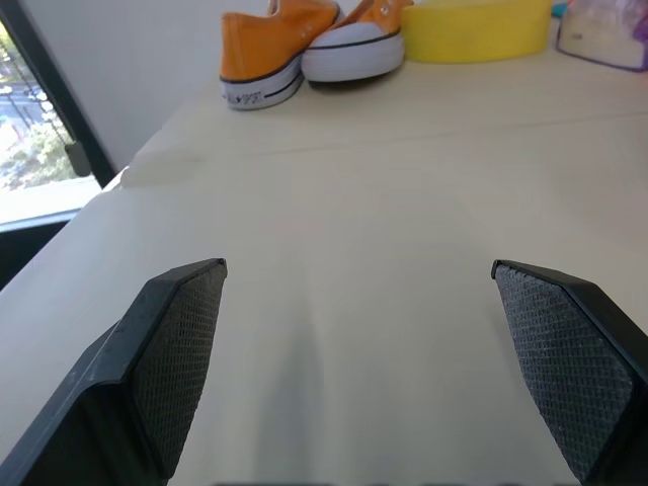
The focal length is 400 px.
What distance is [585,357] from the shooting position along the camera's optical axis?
6.7 cm

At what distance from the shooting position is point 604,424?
0.06 m

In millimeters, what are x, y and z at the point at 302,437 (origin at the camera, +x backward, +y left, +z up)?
(-123, 7, -60)

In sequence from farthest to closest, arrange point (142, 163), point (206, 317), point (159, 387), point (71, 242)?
point (142, 163) > point (71, 242) > point (206, 317) > point (159, 387)

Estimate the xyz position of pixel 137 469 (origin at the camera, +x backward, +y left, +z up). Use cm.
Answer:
(-6.3, 3.0, -3.6)

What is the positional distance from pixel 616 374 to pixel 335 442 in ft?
0.27

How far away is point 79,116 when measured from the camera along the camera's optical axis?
0.98 meters

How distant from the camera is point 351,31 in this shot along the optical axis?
0.37m

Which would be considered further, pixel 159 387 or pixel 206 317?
pixel 206 317

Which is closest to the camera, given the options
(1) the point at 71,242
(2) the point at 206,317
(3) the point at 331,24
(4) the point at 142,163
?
(2) the point at 206,317

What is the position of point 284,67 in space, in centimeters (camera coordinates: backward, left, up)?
(-39.0, 3.9, 17.3)

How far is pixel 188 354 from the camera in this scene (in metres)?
0.08

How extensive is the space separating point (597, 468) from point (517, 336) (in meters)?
0.03

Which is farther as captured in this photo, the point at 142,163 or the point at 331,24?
the point at 331,24

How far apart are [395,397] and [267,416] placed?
4.2cm

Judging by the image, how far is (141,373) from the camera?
61 mm

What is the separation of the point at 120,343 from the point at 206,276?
0.03 metres

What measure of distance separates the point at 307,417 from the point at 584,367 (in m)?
0.09

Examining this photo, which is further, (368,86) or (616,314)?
(368,86)

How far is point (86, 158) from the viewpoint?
41.22 inches

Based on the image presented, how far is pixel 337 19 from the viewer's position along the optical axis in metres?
0.44

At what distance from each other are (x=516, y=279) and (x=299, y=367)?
0.271ft

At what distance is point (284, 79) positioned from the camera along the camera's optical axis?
15.59 inches
